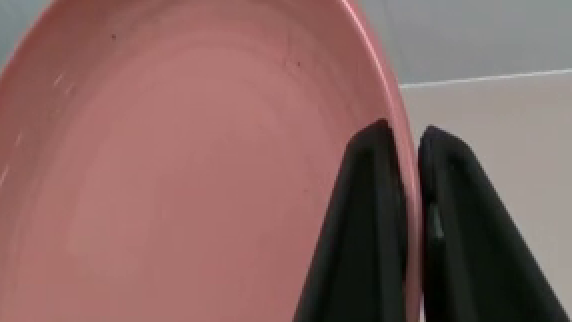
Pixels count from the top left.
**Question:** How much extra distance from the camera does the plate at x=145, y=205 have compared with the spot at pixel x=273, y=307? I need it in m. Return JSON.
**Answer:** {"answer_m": 0.031}

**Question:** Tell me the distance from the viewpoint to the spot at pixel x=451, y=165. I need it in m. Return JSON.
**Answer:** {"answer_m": 0.107}

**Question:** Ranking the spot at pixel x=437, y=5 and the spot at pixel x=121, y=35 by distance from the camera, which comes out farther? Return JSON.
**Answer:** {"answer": "spot at pixel x=437, y=5"}

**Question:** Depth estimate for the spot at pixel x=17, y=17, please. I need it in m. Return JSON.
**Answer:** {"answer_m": 1.273}

